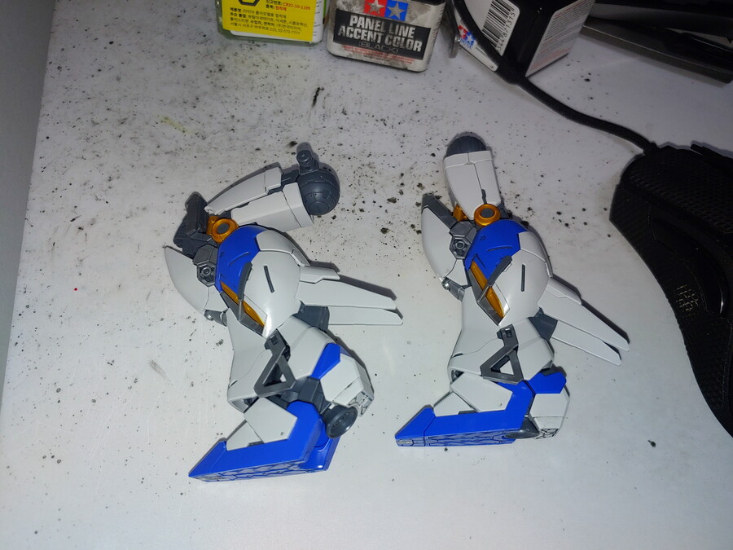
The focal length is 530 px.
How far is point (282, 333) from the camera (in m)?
0.13
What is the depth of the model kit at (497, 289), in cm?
15.9
